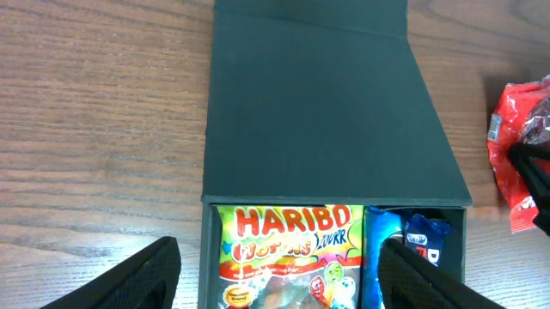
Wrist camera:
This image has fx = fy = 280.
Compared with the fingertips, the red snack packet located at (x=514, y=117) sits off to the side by 25 cm right.
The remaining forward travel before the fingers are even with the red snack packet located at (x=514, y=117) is 21 cm.
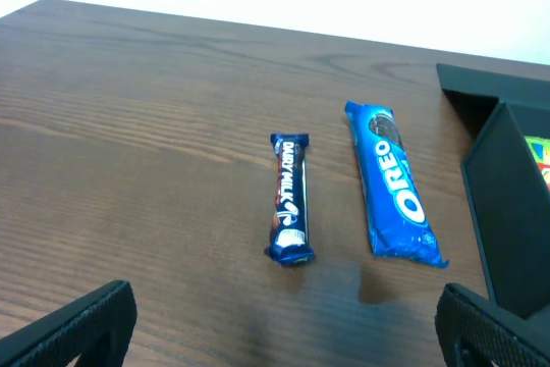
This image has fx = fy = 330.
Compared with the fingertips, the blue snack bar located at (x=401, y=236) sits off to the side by 9 cm right.
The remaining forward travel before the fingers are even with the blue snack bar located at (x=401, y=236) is 13 cm.
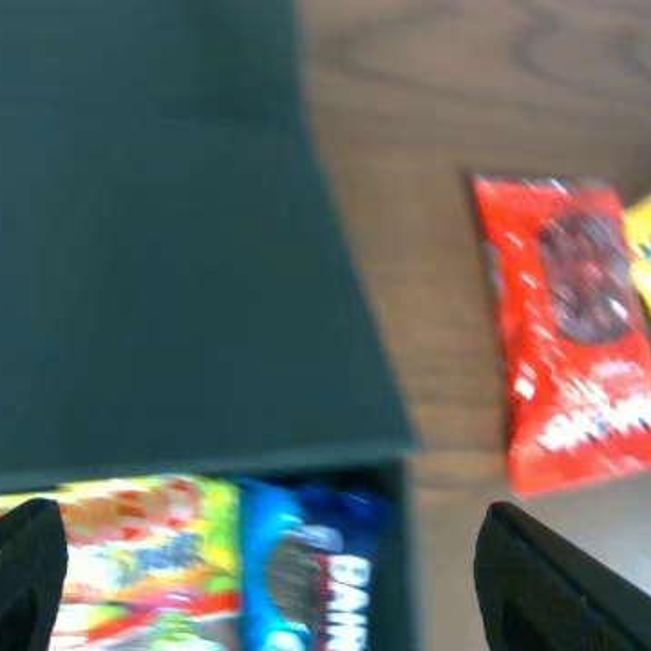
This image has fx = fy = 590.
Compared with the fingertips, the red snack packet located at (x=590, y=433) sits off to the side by 18 cm right.
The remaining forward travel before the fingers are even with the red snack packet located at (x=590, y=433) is 19 cm.
